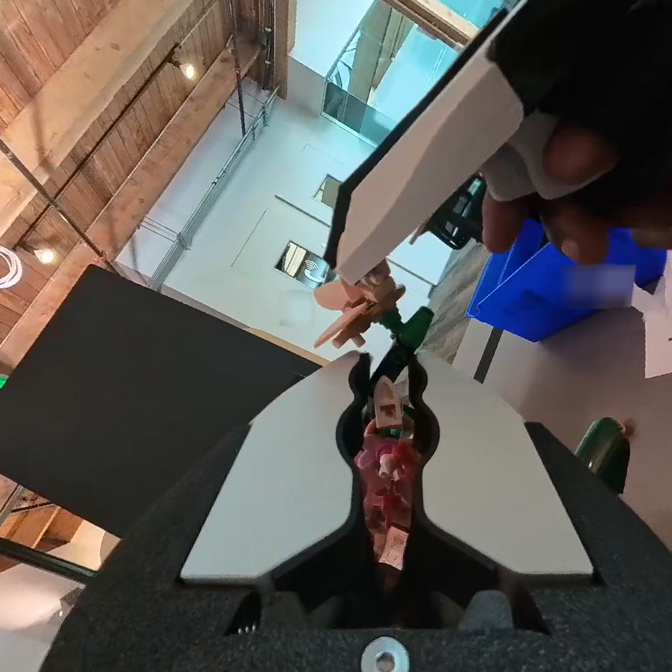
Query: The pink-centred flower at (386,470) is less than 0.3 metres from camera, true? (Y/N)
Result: Y
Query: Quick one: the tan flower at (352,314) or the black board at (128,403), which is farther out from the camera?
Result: black board
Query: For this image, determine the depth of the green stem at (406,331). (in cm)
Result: 12.0
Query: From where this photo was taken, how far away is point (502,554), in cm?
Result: 5.9
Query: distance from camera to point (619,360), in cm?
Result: 34.5
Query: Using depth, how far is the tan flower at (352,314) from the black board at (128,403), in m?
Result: 0.507
